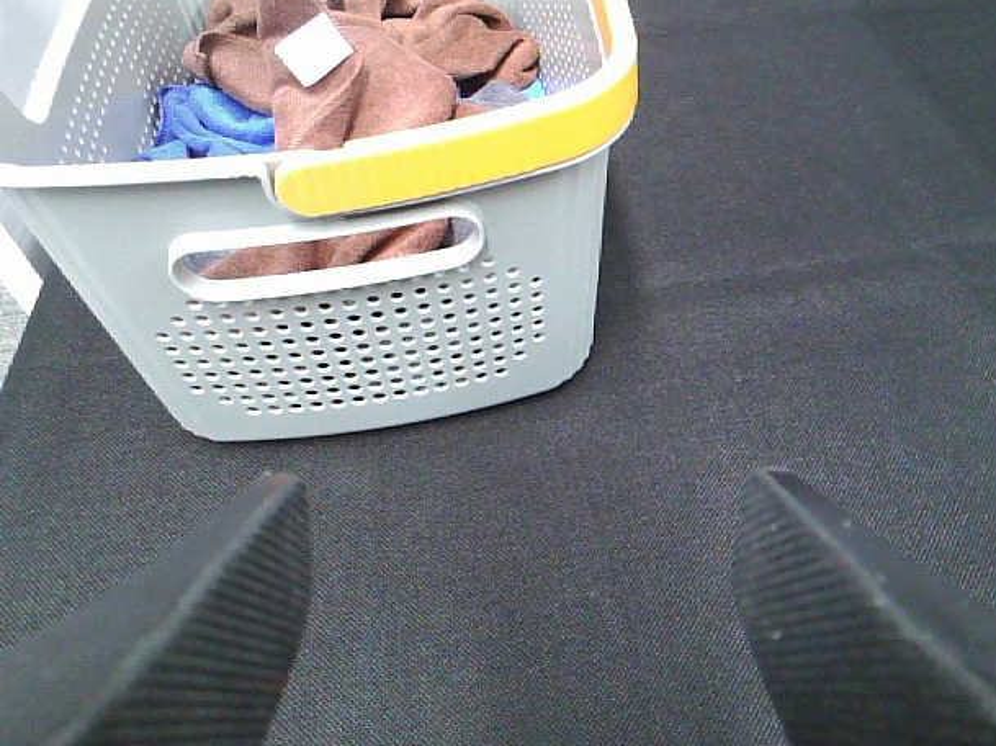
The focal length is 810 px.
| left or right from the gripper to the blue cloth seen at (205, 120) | Left. |
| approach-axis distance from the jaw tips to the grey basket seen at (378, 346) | 24.0 cm. |
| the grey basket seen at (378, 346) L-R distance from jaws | Left 6.1 cm. |
